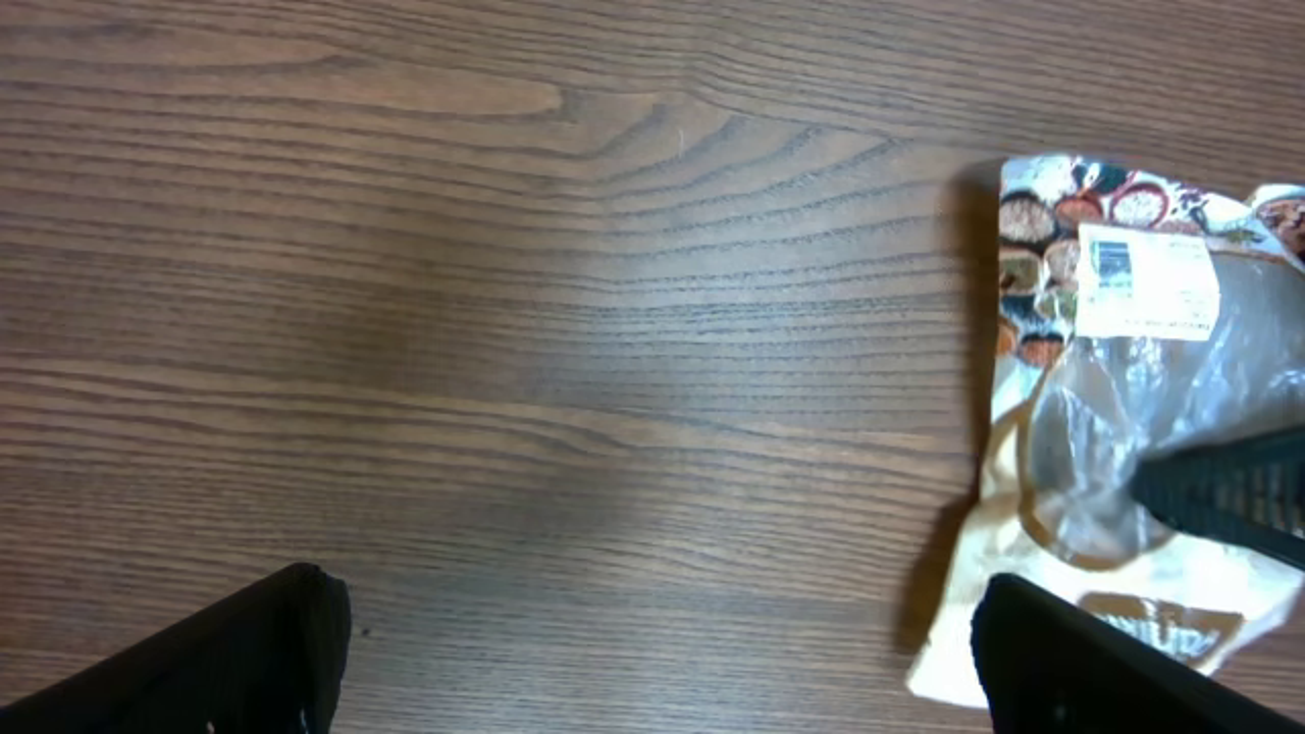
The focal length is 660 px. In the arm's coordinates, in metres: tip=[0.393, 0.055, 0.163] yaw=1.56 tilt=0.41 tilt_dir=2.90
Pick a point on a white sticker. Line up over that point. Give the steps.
White sticker: pixel (1140, 280)
Spot straight below the gripper: (609, 429)
Gap right in the picture ≈ 0.203 m
Gap up in the picture ≈ 0.062 m
Picture right, in the arm's axes = (cos(yaw), sin(yaw)) = (cos(1.56), sin(1.56)) = (0.011, 1.000)
Picture up, in the arm's axes = (-sin(yaw), cos(yaw)) = (-1.000, 0.011)
Move = gap right * picture right + gap up * picture up = 0.203 * (0.011, 1.000) + 0.062 * (-1.000, 0.011) = (-0.060, 0.204) m
Target = tip + move = (0.393, 0.055) + (-0.060, 0.204) = (0.333, 0.259) m
Distance to move = sqrt((-0.060)^2 + 0.204^2) = 0.213 m
Lined up to begin with (within 0.02 m)? 0.213 >= 0.02, so no
